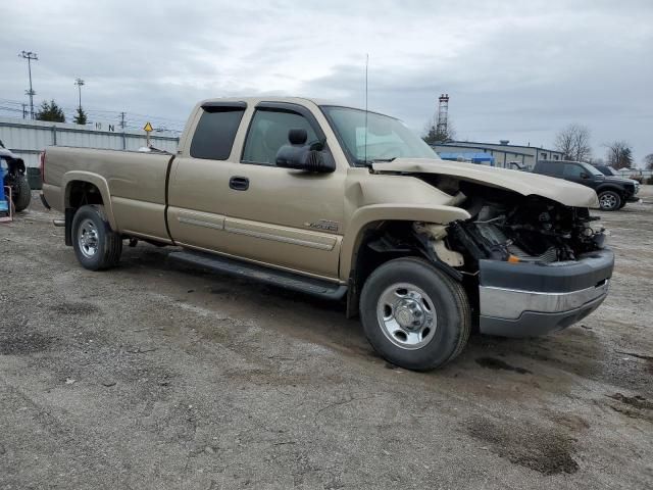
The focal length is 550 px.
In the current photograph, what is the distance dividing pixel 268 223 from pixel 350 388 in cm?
167

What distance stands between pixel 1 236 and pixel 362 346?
730cm

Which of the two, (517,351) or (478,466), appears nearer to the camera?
(478,466)

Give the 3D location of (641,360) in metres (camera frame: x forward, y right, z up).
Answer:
(4.37, 2.52, -0.93)

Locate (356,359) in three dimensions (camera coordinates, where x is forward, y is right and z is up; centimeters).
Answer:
(413, 23, -87)

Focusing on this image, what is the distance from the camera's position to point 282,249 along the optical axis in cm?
459

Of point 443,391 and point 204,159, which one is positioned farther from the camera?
point 204,159

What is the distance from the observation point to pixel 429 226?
3766 millimetres

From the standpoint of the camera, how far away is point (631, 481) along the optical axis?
2689 mm

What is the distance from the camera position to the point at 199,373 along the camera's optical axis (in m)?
3.75

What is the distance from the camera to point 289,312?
17.2ft

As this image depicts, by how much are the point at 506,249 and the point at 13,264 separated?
19.6ft

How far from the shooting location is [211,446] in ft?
9.30

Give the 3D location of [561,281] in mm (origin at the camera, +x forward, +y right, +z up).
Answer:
(3430, 1478, -228)

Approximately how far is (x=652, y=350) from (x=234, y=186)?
386cm

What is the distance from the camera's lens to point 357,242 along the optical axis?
13.5 ft

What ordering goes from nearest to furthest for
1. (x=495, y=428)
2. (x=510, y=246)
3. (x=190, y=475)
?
(x=190, y=475)
(x=495, y=428)
(x=510, y=246)

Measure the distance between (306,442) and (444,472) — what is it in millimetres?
726

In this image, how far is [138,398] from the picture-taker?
10.9 ft

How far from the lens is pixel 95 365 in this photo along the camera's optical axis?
380cm

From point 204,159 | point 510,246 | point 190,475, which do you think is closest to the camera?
point 190,475

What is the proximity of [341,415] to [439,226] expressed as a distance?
56.0 inches

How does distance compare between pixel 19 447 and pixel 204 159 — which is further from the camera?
pixel 204 159
